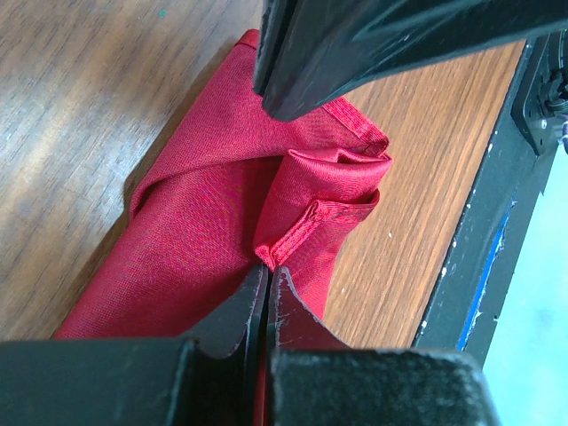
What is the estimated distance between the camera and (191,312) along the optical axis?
0.433 ft

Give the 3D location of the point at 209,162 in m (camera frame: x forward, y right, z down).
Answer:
(0.127, -0.029, -0.019)

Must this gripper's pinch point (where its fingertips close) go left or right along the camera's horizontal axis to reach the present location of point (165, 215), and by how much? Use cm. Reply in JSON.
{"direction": "left", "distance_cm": 3.6}

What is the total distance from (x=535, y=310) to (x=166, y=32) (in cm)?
44.0

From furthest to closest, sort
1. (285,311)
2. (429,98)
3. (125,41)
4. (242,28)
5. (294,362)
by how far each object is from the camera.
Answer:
1. (429,98)
2. (242,28)
3. (125,41)
4. (285,311)
5. (294,362)

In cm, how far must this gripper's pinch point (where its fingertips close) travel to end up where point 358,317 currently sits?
8.1

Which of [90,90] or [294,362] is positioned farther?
[90,90]

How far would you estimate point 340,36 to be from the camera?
0.062m

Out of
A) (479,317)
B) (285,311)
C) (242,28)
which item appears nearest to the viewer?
(285,311)

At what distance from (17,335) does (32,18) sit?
0.311 feet

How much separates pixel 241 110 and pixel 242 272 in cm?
6.4

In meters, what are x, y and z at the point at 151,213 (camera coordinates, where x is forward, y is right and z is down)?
(0.120, -0.048, -0.001)

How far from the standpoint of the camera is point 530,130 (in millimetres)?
311

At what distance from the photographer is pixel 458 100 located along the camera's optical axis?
25.2 centimetres

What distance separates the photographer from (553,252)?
401mm

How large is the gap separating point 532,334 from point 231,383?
1.453 ft

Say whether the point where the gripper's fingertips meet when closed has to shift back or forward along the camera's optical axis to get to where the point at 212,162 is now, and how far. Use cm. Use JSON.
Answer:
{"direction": "back", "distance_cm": 2.0}

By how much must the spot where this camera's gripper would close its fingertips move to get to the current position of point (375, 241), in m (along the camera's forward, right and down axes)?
(0.059, 0.060, -0.009)

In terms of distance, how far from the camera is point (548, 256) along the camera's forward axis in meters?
0.391

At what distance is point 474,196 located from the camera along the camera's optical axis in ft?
0.907

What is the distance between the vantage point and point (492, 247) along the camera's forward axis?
0.979 ft

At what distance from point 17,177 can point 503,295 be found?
0.365m

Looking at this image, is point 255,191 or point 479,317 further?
point 479,317

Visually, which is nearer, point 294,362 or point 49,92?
point 294,362

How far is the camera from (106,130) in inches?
4.52

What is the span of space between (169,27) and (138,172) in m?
0.054

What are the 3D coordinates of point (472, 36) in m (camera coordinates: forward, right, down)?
(0.068, 0.036, -0.036)
